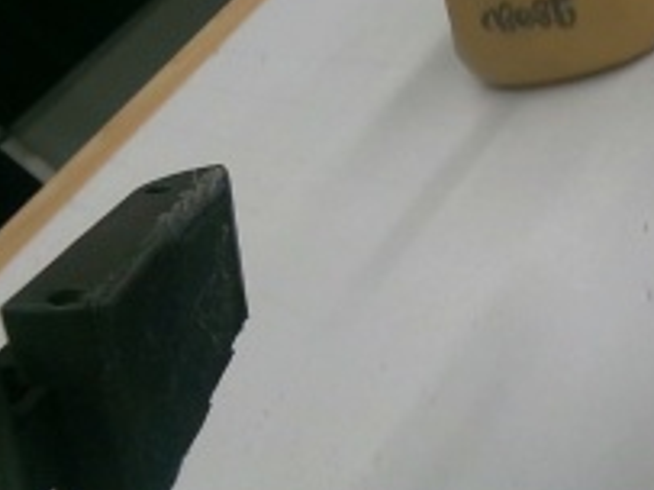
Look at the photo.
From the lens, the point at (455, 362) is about 8 inches away.
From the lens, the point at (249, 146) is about 13 inches away.
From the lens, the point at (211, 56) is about 17 inches away.
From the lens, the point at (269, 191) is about 12 inches away.
